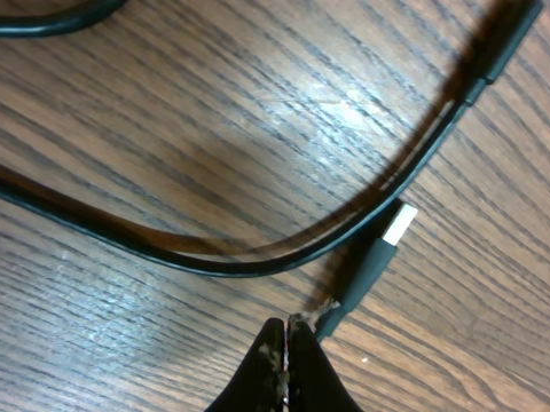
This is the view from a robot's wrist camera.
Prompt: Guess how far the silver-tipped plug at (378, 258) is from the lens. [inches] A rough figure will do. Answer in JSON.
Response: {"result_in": 5}

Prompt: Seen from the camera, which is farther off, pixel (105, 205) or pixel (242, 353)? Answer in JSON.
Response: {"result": "pixel (242, 353)"}

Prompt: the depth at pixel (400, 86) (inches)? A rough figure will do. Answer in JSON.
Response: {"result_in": 4}

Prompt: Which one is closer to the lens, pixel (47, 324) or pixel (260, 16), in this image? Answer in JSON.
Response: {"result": "pixel (260, 16)"}

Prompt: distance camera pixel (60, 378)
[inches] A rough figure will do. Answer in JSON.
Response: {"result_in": 5}

